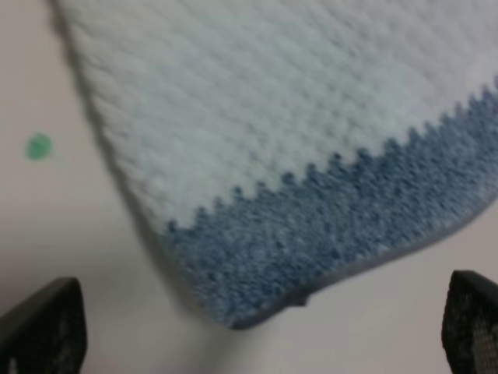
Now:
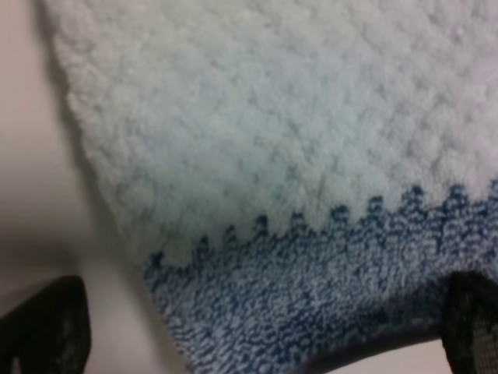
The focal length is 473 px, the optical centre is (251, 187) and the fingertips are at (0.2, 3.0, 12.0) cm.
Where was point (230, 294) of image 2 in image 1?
[225, 248]
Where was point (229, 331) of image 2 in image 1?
[228, 275]
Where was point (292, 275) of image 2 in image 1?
[265, 229]
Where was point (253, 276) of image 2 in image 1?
[239, 234]
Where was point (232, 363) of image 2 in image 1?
[231, 298]
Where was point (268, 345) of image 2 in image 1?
[255, 283]
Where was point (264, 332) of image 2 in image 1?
[252, 274]
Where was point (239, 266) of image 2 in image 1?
[228, 226]
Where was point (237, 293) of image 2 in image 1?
[229, 247]
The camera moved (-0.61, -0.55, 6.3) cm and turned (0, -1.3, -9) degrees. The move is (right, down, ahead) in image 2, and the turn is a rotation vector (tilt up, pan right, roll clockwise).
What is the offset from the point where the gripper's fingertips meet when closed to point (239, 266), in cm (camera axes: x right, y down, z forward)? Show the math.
Match in image 1: (228, 226)
Lens distortion: small
Corrected for the turn = (228, 226) rotated by (0, 1.3, 9) degrees = (233, 223)
Parallax in y = 223 - 266 = -43 px
Pixels from centre = 223 - 187 = 36 px
Depth = (focal length * move down - pixels from centre * move ahead) / parallax = (473 * (-0.55) - 36 * 6.3) / (-43) = (-260.15 - 226.8) / (-43) = -486.95 / (-43) = 11.3 cm
Right of the camera = (x - centre x) * depth / focal length = (239 - 251) * 11.3 / 473 = -0.3 cm
Down from the camera = (y - centre y) * depth / focal length = (266 - 187) * 11.3 / 473 = 1.9 cm
From the fingertips = (right, down, depth) - fingertips = (-0.3, 1.9, 11.3) - (0.2, 3.0, 12.0) = (-0.5, -1.1, -0.7) cm
Between the fingers? maybe
